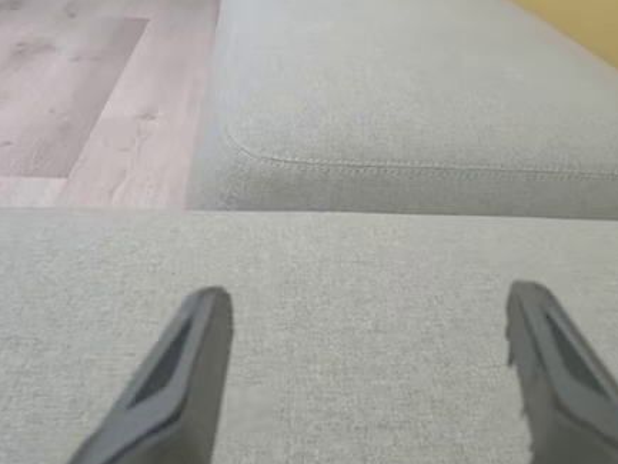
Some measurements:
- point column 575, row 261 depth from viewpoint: 40.4 centimeters
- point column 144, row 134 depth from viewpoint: 149.1 centimeters
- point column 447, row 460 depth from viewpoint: 26.1 centimeters
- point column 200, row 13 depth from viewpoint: 246.2 centimeters
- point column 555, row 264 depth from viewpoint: 39.9 centimeters
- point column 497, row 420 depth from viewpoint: 28.0 centimeters
